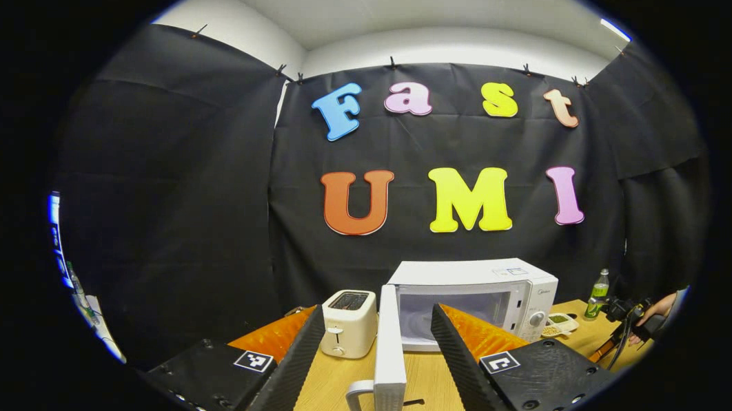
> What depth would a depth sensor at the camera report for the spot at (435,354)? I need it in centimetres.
Depth: 39 centimetres.
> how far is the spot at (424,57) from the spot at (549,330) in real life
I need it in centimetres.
About 150 centimetres, straight-line.
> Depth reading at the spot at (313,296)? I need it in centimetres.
Around 84 centimetres.
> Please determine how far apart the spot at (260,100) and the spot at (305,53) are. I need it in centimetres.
Just about 84 centimetres.
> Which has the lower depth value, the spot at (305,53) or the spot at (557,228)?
The closer one is the spot at (557,228).
